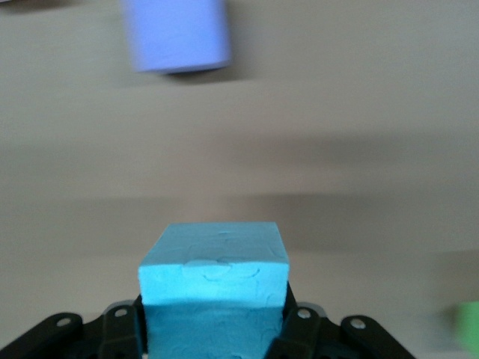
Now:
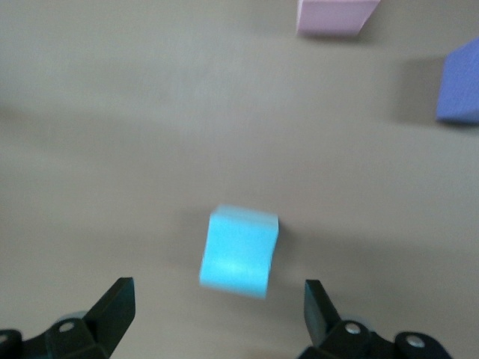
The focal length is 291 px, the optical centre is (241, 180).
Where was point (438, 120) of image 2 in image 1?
[166, 76]
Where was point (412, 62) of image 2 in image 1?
[119, 18]
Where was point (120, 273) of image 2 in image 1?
out of view
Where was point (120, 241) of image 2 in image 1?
out of view
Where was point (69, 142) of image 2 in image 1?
out of view
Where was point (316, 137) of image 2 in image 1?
[59, 119]
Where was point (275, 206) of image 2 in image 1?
[51, 193]
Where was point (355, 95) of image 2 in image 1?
[78, 67]
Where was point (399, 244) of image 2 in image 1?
[172, 202]
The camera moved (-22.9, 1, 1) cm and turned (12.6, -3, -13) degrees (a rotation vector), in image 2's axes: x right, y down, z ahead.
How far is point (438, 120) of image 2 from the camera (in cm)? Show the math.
Same point in image 1: (166, 76)
Lens distortion: small
Corrected for the turn = (166, 76) rotated by (-12.6, 3, 13) degrees = (202, 133)
Disparity in x = 202 - 438 = -236 px
Pixels from centre = 202 - 241 = -39 px
Depth = (focal length * move right - pixels from centre * move ahead) / disparity = (291 * (-22.9) - (-39) * 1) / (-236) = (-6663.9 - (-39)) / (-236) = -6624.9 / (-236) = 28.1 cm
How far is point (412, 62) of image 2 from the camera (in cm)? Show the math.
Same point in image 1: (119, 18)
Lens distortion: small
Corrected for the turn = (119, 18) rotated by (-12.6, 3, 13) degrees = (175, 77)
Disparity in x = 175 - 412 = -237 px
Pixels from centre = 175 - 241 = -66 px
Depth = (focal length * move right - pixels from centre * move ahead) / disparity = (291 * (-22.9) - (-66) * 1) / (-237) = (-6663.9 - (-66)) / (-237) = -6597.9 / (-237) = 27.8 cm
